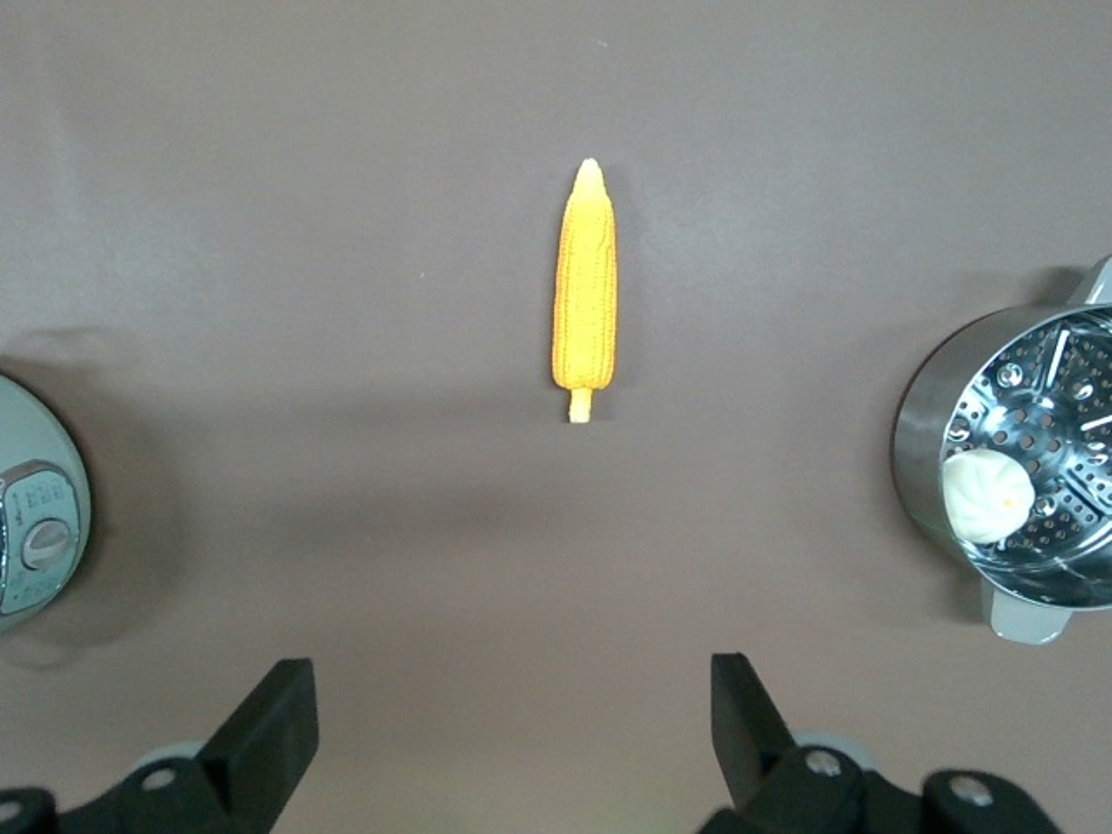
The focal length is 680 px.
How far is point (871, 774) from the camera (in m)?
0.106
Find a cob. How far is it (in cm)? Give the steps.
Position in the image: (584, 317)
Edges: (580, 421), (592, 161)
Apparent size = sqrt((592 - 580)^2 + (421 - 161)^2) = 260 px
Actual size: about 20.7 cm
Distance from the camera = focal length * actual size / apparent size = 680 * 20.7 / 260 = 54.1 cm
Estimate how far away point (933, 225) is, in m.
0.548
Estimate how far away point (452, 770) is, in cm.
64.9
